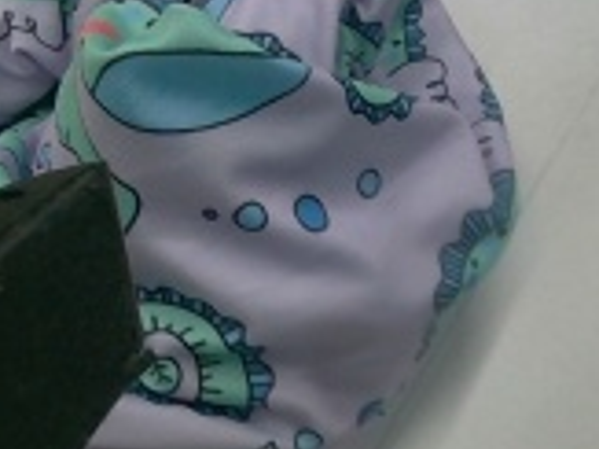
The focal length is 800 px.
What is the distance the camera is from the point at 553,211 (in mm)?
253

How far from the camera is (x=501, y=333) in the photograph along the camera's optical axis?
0.23 meters

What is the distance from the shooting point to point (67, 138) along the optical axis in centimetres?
16.9

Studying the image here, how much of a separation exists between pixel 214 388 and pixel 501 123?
0.357 ft

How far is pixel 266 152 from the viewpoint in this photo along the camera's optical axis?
15.5 centimetres

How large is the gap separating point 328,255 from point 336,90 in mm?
33

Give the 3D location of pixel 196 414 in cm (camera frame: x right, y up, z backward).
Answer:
(-2.0, -3.9, -16.8)

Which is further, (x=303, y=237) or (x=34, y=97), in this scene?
(x=34, y=97)

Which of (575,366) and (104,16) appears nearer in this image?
(104,16)

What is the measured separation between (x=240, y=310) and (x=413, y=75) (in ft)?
0.35

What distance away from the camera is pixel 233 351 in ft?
0.54

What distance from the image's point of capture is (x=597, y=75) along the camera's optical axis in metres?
0.29

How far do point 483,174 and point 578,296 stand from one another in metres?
0.07

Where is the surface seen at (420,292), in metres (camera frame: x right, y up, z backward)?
(0.027, -0.015, -0.173)

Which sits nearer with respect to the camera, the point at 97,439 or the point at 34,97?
the point at 97,439

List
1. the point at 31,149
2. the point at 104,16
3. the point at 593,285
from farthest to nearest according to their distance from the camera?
the point at 593,285, the point at 31,149, the point at 104,16

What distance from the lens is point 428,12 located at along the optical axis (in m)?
0.24

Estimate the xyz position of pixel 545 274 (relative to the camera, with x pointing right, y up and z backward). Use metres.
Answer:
(0.076, -0.015, -0.240)

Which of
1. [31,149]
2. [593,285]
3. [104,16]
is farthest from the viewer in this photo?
[593,285]

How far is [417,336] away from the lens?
0.18 m

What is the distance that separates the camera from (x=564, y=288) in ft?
0.78

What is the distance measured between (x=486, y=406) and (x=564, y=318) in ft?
0.13
